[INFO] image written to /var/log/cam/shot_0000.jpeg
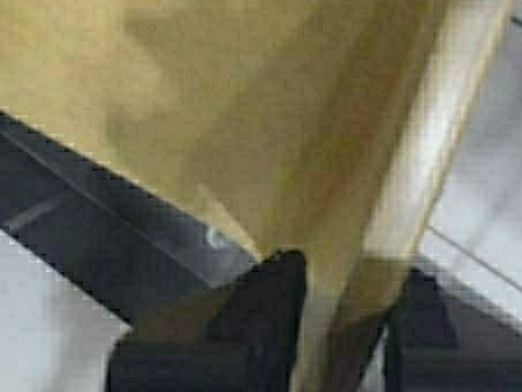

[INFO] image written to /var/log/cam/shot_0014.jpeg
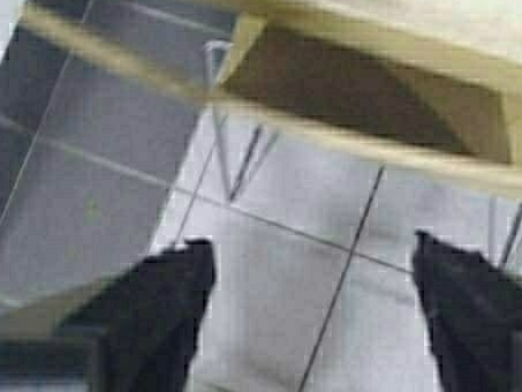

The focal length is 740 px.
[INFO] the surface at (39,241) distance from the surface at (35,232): 0.018 metres
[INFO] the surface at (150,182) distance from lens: 1.284 metres
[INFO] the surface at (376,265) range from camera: 1.185 metres
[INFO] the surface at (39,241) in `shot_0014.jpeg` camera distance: 1.302 metres
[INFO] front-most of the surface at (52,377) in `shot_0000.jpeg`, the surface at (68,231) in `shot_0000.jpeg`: the surface at (52,377) in `shot_0000.jpeg`
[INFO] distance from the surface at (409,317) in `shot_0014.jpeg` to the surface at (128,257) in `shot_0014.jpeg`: 0.478 metres
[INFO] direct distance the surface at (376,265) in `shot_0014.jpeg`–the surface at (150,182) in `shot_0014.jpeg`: 0.408 metres
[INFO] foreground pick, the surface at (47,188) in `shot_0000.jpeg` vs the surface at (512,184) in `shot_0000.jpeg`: the surface at (512,184) in `shot_0000.jpeg`
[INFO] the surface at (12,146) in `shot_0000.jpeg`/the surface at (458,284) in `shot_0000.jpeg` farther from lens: the surface at (12,146) in `shot_0000.jpeg`
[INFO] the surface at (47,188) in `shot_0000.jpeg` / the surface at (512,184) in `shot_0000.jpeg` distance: 0.720 metres
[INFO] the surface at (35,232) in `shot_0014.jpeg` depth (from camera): 1.306 metres
